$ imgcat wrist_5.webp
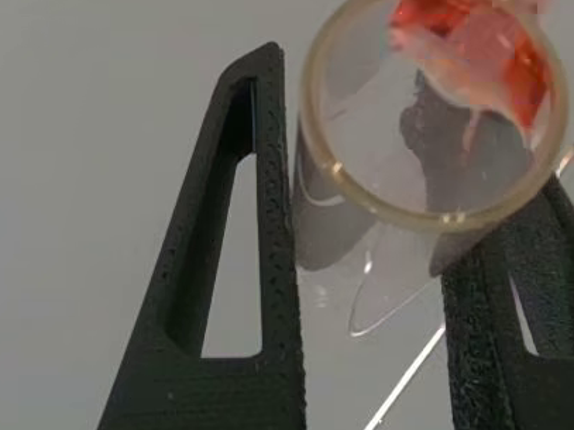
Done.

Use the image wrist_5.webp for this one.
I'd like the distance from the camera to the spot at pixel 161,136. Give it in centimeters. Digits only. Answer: 43.2
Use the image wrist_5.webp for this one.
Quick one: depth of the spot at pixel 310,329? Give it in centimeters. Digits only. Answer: 42.3
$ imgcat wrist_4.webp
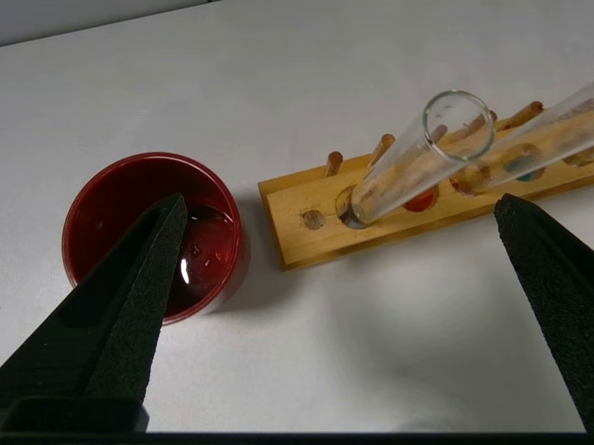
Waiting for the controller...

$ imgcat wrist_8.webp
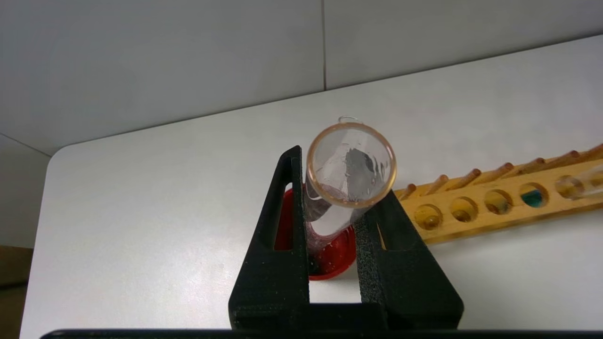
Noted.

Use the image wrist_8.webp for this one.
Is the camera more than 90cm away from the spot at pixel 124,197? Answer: Nope
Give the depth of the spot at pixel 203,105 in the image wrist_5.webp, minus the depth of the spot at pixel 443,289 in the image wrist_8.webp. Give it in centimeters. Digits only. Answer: 35.7
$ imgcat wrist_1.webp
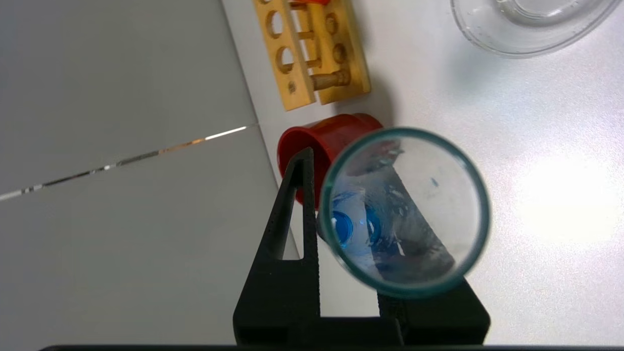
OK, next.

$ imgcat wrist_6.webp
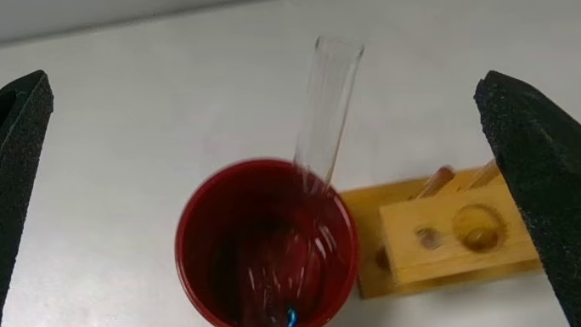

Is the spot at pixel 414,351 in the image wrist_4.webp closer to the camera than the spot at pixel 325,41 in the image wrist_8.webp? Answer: Yep
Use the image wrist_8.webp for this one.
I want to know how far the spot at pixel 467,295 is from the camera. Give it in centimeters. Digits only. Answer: 30.2
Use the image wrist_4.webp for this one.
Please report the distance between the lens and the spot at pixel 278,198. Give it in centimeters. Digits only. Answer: 19.0
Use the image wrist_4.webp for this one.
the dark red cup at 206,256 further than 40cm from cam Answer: Nope
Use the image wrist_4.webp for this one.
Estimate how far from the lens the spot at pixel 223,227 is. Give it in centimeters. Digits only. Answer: 26.7
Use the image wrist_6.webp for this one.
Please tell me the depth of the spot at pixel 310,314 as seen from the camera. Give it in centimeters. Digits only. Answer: 27.8
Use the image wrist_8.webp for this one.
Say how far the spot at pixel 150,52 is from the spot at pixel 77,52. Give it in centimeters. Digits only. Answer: 6.6
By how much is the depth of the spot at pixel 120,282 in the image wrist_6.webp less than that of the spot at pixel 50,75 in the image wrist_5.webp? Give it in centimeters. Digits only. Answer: 11.1
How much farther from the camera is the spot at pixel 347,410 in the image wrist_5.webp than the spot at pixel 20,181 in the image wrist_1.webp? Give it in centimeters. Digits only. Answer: 10.4
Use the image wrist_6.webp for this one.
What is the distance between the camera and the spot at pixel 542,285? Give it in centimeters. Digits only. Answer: 33.9
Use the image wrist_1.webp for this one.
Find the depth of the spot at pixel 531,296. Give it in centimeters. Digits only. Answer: 28.0
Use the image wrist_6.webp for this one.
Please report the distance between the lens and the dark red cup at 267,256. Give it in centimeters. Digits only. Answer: 33.1
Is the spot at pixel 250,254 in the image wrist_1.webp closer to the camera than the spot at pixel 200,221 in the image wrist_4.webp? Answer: Nope
